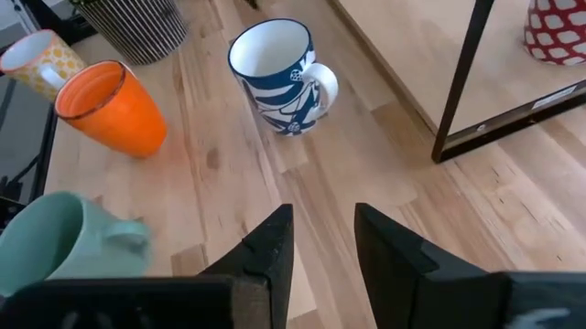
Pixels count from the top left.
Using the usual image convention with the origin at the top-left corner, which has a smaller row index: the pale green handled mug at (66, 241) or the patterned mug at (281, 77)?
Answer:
the patterned mug
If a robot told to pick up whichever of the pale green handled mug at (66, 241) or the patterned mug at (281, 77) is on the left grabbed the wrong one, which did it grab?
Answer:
the patterned mug
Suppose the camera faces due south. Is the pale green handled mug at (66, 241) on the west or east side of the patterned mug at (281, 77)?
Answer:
east
